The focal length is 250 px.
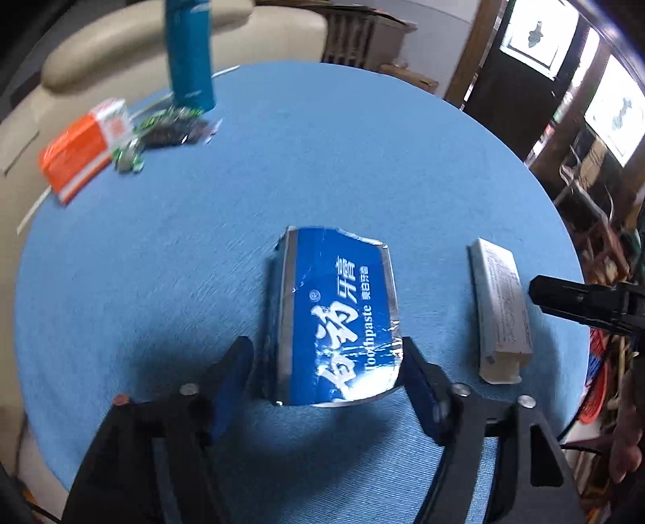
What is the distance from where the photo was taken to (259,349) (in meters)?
0.133

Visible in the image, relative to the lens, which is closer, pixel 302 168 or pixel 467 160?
pixel 302 168

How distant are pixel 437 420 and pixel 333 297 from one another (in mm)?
66

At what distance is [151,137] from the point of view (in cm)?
20.1

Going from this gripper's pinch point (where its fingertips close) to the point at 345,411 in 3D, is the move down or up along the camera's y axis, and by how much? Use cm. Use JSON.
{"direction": "down", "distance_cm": 3.9}

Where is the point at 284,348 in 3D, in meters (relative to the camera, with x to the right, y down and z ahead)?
(-0.016, 0.029, 0.098)

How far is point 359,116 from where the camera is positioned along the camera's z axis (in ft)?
0.947

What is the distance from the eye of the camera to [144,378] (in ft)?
0.365

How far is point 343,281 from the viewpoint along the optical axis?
112mm

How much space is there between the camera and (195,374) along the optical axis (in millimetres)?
119

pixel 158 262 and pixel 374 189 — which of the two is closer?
pixel 158 262

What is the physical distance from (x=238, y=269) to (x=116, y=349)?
10.4cm

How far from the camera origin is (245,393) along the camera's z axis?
12.0 cm

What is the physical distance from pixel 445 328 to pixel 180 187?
9.56 inches

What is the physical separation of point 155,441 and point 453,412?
15.1 cm

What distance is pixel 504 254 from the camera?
17.5 cm

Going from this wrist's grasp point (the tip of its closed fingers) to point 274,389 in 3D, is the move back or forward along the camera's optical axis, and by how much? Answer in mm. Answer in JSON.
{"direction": "back", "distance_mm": 35}

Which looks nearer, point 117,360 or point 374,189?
point 117,360

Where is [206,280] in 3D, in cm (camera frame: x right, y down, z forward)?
(-7.4, 0.2, 14.8)

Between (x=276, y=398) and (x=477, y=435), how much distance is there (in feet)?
0.251

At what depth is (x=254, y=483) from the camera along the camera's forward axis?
94 millimetres

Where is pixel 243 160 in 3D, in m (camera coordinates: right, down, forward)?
(-0.075, -0.112, 0.210)

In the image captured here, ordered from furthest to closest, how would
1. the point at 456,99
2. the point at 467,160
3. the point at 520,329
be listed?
1. the point at 456,99
2. the point at 467,160
3. the point at 520,329

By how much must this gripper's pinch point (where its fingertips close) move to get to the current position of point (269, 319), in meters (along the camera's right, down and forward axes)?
(-0.031, -0.010, 0.011)

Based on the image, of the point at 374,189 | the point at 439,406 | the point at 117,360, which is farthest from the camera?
the point at 374,189

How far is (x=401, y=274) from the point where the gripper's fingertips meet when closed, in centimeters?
7.8

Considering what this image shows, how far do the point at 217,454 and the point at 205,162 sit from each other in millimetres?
240
